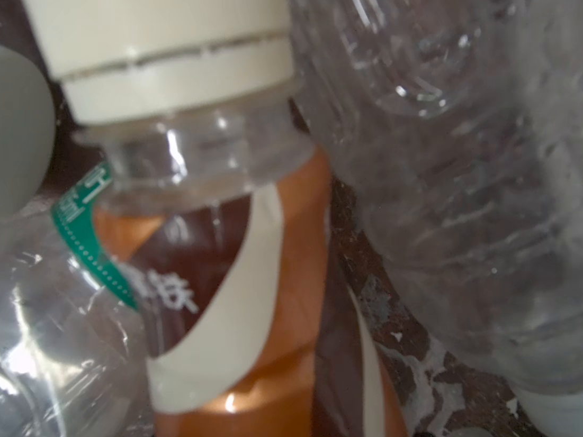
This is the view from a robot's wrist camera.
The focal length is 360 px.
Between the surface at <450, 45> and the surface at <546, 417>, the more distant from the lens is the surface at <546, 417>.
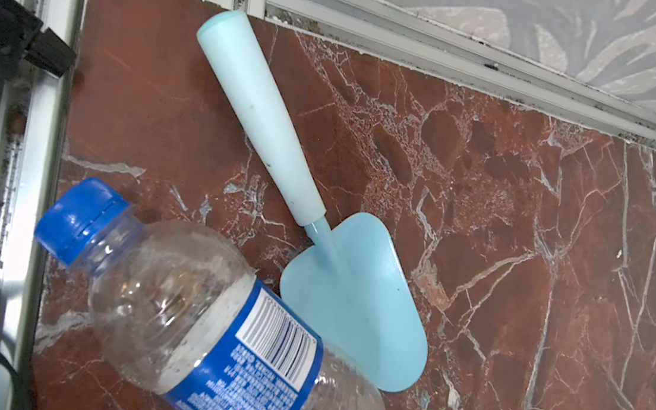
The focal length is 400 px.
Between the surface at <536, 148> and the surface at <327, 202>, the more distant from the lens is the surface at <536, 148>.
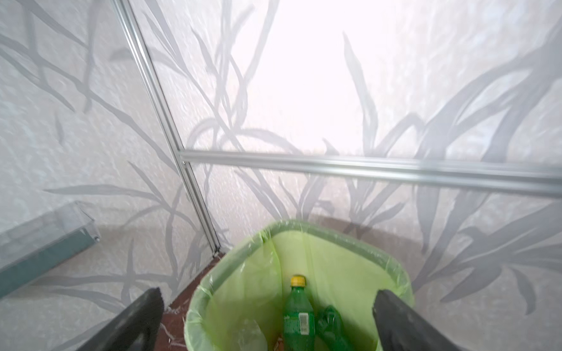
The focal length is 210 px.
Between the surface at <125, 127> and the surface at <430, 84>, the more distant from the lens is the surface at <125, 127>.
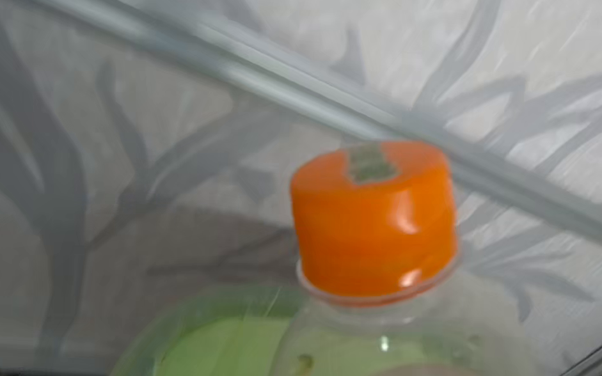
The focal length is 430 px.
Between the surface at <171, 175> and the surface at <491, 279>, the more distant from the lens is the surface at <491, 279>.
